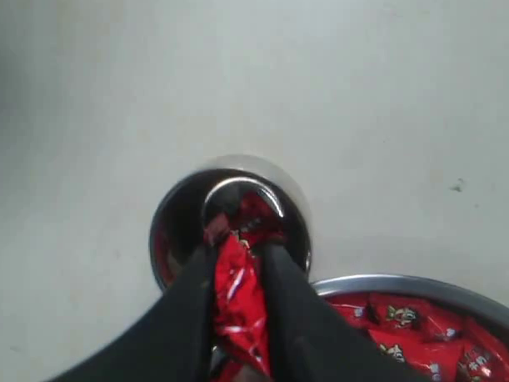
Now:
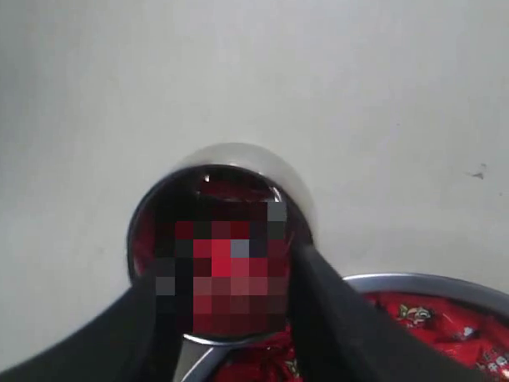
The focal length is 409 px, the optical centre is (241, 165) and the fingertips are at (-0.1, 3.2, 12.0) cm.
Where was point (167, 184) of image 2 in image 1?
[183, 187]
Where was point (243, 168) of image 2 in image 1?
[248, 172]
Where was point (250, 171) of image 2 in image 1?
[254, 174]
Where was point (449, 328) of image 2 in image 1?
[433, 328]
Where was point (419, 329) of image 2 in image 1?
[406, 329]
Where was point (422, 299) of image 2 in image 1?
[408, 300]
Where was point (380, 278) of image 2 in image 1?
[368, 279]
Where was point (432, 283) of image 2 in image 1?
[416, 284]
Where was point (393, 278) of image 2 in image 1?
[380, 278]
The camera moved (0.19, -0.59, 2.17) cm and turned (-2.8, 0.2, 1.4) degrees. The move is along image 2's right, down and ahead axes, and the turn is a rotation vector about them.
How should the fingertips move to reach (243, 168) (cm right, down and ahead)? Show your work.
Match in image 1: (248, 172)
Lens distortion: small
With the camera's turn undone = (248, 172) rotated by (2.8, -0.2, -1.4) degrees = (246, 152)
Parallax in y = 152 - 168 = -16 px
Pixels from centre = 152 - 165 = -13 px
Depth = (focal length × move down - pixels from centre × move ahead) / parallax = (409 × (-0.59) - (-13) × 2.17) / (-16) = (-241.31 - (-28.21)) / (-16) = -213.1 / (-16) = 13.3 cm
Right of the camera = (x - centre x) × depth / focal length = (243 - 241) × 13.3 / 409 = 0.1 cm
Down from the camera = (y - centre y) × depth / focal length = (168 - 165) × 13.3 / 409 = 0.1 cm
From the fingertips = (right, down, depth) - fingertips = (0.1, 0.1, 13.3) - (-0.1, 3.2, 12.0) = (0.2, -3.1, 1.3) cm
Between the fingers? no
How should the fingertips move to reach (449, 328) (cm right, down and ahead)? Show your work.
Match in image 1: (433, 328)
Lens distortion: small
With the camera's turn undone = (433, 328) rotated by (2.8, -0.2, -1.4) degrees = (431, 300)
Parallax in y = 300 - 328 = -28 px
Pixels from centre = 300 - 165 = 135 px
Depth = (focal length × move down - pixels from centre × move ahead) / parallax = (409 × (-0.59) - 135 × 2.17) / (-28) = (-241.31 - 292.95) / (-28) = -534.26 / (-28) = 19.1 cm
Right of the camera ≈ 9.6 cm
Down from the camera ≈ 7.5 cm
From the fingertips = (right, down, depth) - fingertips = (9.6, 7.5, 19.1) - (-0.1, 3.2, 12.0) = (9.7, 4.3, 7.1) cm
Between the fingers? no
